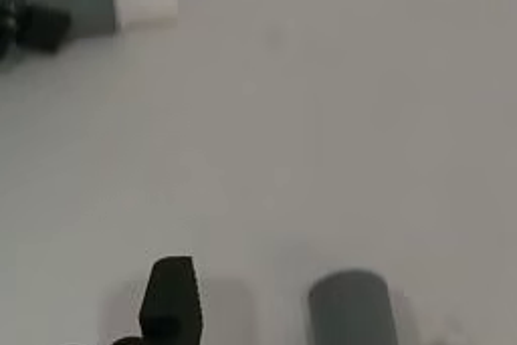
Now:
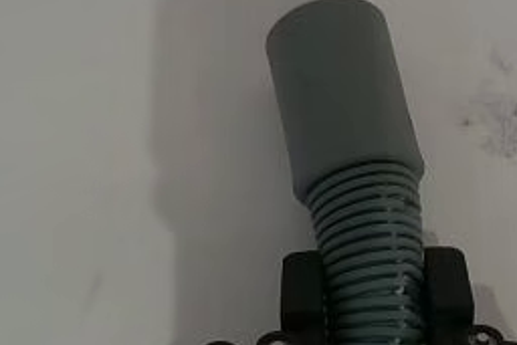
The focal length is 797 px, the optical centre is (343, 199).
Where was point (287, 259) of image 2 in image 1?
out of view
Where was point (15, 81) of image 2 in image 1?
out of view
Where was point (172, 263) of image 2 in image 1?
out of view
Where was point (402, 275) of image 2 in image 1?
out of view
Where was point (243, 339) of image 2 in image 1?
out of view
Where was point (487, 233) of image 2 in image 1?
out of view
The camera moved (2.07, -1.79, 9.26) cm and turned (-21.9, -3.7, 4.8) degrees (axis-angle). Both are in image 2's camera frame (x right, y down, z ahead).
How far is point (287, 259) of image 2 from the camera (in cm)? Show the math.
Same point in image 1: out of view, so can't triangulate
Depth by eye ≈ 16.9 cm
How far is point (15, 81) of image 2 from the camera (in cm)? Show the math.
Same point in image 1: out of view, so can't triangulate
Depth by eye ≈ 19.8 cm
